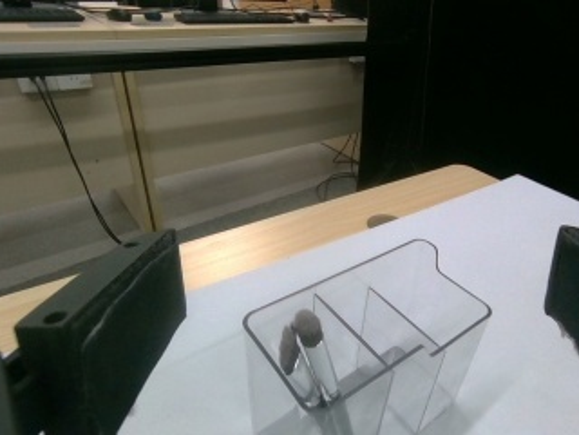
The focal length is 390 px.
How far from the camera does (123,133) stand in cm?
132.4

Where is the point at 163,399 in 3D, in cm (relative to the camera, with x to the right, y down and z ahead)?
(-8.0, 11.7, 26.1)

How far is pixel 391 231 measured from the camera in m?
0.43

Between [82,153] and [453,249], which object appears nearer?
[453,249]

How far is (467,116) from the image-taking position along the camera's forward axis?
125.1 cm

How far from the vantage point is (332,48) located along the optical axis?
113.9cm

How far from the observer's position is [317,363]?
0.13m

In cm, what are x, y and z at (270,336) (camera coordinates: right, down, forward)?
(-0.9, 5.8, 19.4)

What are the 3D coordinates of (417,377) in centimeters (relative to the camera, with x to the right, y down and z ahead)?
(6.2, 7.7, 18.4)

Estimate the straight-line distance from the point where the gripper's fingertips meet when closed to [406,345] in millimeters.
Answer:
128

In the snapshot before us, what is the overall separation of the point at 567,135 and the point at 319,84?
3.222ft

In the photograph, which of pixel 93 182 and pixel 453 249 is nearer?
pixel 453 249

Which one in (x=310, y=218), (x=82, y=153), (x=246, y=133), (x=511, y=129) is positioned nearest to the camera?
(x=310, y=218)

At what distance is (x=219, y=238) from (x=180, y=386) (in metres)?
0.20

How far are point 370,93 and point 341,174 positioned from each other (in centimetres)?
82.2

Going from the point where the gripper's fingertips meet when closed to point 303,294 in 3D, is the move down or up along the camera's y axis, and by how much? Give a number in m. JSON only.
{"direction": "down", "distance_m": 0.032}

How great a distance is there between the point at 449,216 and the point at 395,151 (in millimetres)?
1079

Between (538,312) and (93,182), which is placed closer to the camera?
(538,312)

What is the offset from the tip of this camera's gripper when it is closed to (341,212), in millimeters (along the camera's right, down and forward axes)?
(47, -13, 391)

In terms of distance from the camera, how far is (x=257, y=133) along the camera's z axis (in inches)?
63.22

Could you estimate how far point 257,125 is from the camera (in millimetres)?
1591

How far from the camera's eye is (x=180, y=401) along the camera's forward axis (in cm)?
26.0

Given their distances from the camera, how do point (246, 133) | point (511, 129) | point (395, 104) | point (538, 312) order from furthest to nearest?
point (246, 133)
point (395, 104)
point (511, 129)
point (538, 312)

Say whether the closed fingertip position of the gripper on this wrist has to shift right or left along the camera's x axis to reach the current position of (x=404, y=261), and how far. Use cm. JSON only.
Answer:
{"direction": "right", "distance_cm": 5.2}

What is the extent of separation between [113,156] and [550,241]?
128.7cm

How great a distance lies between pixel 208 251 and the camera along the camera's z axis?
432mm

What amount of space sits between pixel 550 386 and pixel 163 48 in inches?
37.68
